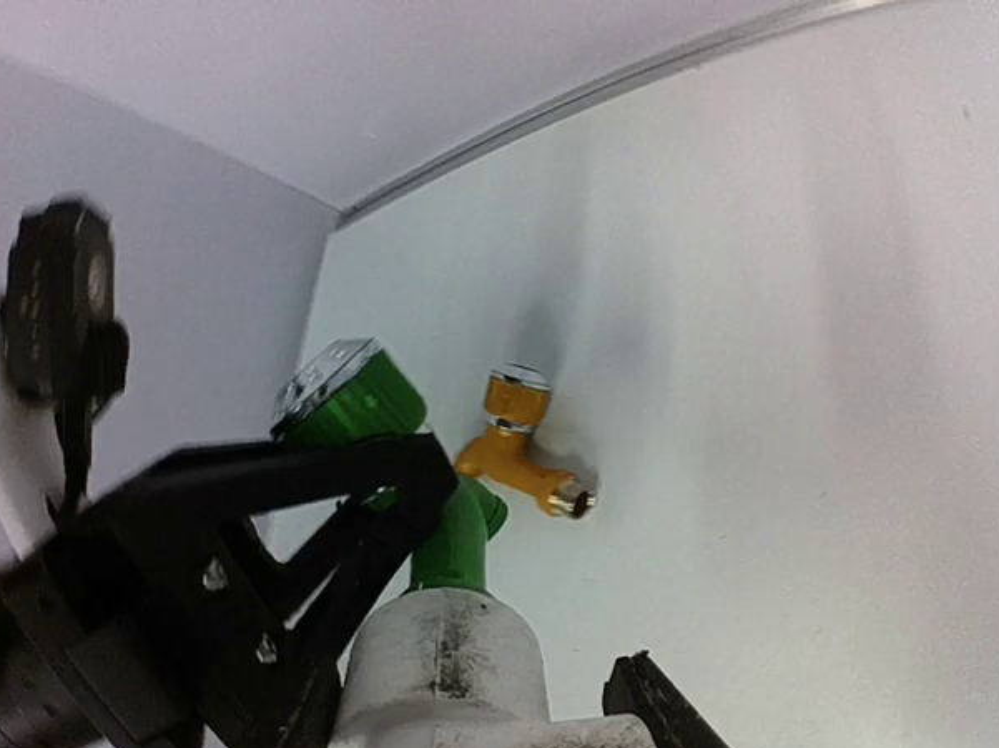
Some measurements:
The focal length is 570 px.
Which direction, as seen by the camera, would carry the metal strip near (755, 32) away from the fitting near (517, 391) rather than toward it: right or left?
right

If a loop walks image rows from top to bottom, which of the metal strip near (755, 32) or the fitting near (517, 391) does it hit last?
the fitting

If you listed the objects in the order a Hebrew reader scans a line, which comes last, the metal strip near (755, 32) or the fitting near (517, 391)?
the fitting

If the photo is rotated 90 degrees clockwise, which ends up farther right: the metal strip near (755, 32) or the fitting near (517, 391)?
the metal strip

